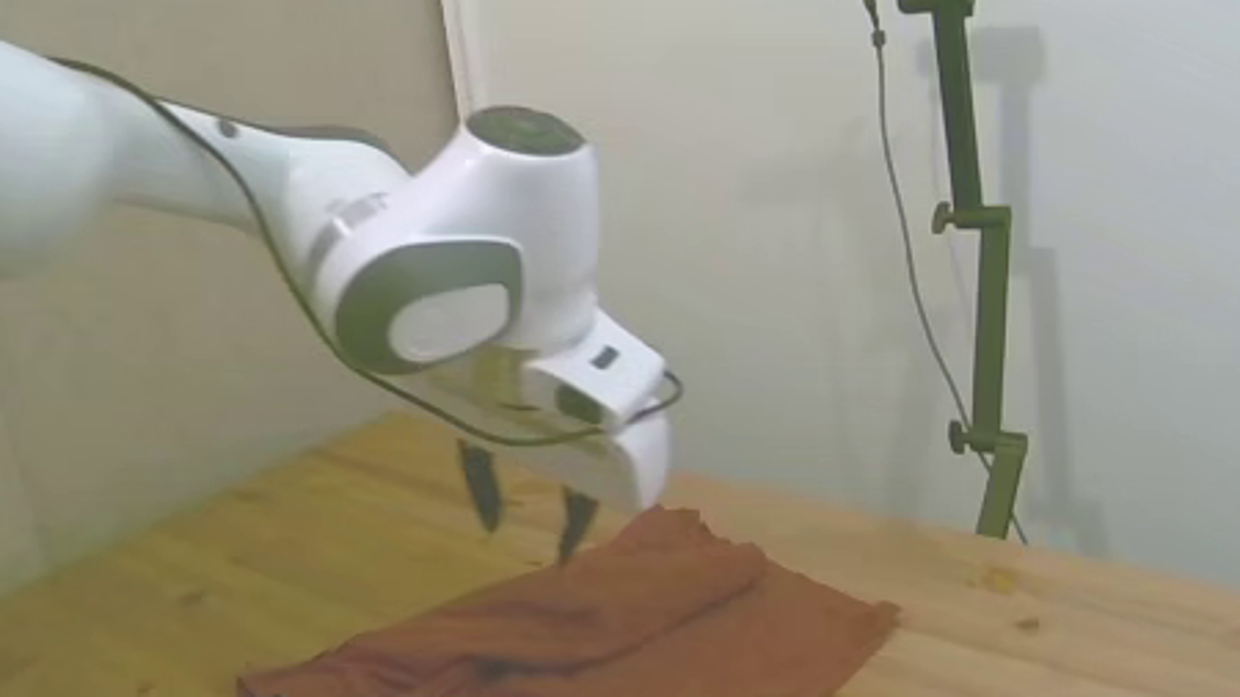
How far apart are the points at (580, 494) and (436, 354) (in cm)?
19.6
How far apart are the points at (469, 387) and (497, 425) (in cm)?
3.2
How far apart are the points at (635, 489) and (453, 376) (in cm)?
14.8
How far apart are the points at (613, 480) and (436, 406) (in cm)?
14.3
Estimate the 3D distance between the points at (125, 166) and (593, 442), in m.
0.327
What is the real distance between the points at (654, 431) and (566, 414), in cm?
5.7
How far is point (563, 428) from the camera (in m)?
0.708
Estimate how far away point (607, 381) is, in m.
0.661
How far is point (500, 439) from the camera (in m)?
0.746
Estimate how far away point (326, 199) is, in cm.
61.5
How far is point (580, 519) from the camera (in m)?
0.758
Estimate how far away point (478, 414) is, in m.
0.745
